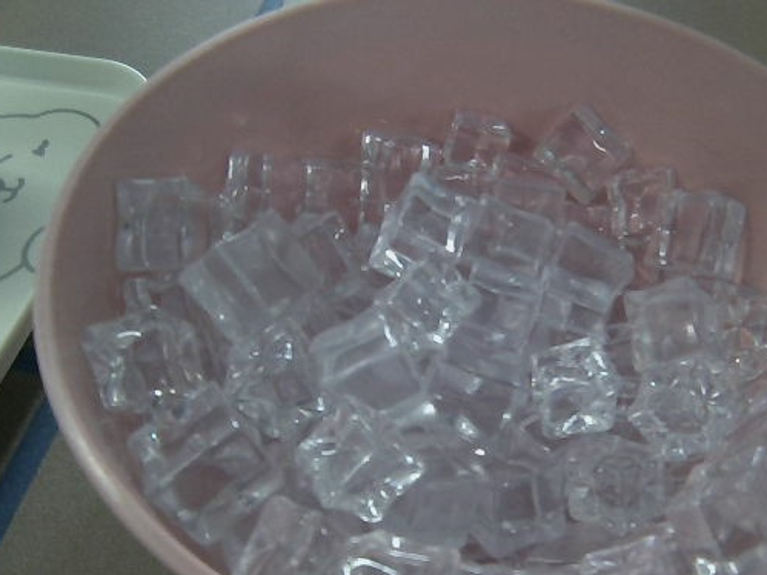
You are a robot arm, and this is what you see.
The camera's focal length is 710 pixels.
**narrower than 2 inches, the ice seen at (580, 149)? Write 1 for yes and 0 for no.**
1

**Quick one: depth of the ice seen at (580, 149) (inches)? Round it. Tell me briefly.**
The estimated depth of the ice seen at (580, 149) from the camera is 9 inches.

